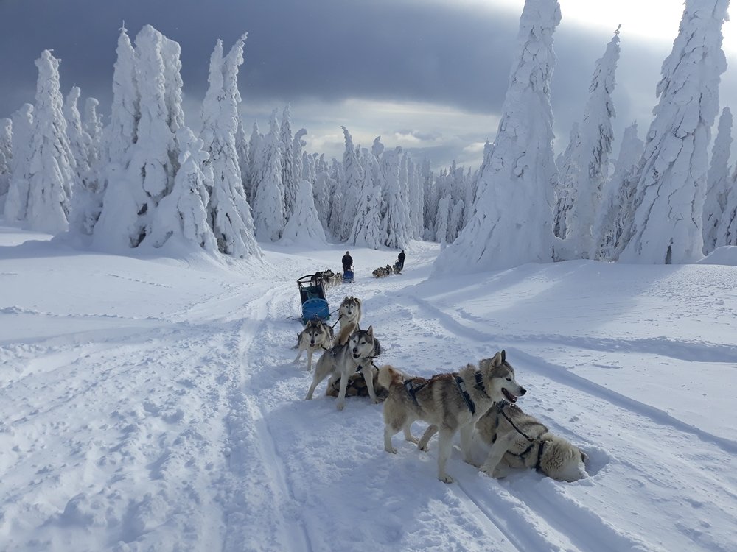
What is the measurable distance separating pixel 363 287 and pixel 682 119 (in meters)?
14.5

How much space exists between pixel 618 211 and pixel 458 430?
2076cm

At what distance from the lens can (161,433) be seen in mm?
4953

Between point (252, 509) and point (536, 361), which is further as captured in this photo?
point (536, 361)

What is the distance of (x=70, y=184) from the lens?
1547 inches

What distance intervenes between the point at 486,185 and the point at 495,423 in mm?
17212

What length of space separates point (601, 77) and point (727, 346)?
2289 centimetres

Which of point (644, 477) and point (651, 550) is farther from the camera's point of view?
point (644, 477)

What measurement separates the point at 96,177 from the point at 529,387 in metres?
29.8

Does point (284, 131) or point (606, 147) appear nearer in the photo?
point (606, 147)

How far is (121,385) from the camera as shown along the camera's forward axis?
6.40 m

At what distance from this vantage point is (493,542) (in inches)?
124

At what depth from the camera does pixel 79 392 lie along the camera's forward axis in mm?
6047

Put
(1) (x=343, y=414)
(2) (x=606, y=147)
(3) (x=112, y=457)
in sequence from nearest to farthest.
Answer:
1. (3) (x=112, y=457)
2. (1) (x=343, y=414)
3. (2) (x=606, y=147)

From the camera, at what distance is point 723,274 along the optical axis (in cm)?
1153

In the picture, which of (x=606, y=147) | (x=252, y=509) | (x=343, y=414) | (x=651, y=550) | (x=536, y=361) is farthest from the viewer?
(x=606, y=147)

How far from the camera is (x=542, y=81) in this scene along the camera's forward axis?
750 inches

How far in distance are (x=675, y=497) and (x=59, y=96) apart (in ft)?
166

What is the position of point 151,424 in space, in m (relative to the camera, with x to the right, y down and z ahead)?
(-2.81, 1.92, 5.16)

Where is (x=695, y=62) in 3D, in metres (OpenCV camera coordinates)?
(12.18, -7.95, 14.85)

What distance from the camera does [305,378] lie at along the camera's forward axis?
23.4 ft

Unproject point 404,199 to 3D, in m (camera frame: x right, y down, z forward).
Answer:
(5.20, -11.20, 57.97)

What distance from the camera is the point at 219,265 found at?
75.9 ft
